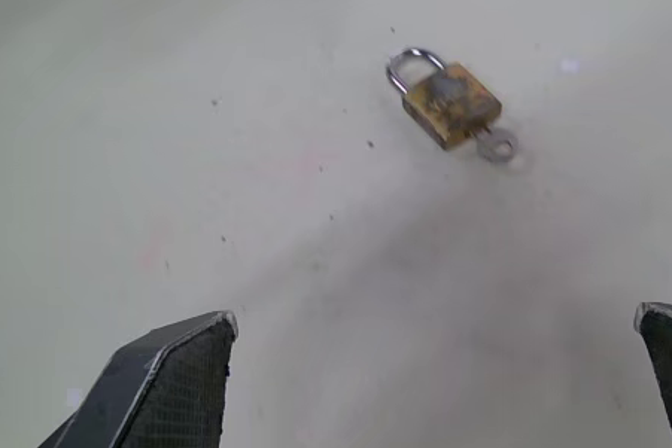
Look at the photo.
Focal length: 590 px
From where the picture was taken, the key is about 180 millimetres away.
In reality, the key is 14 millimetres wide.
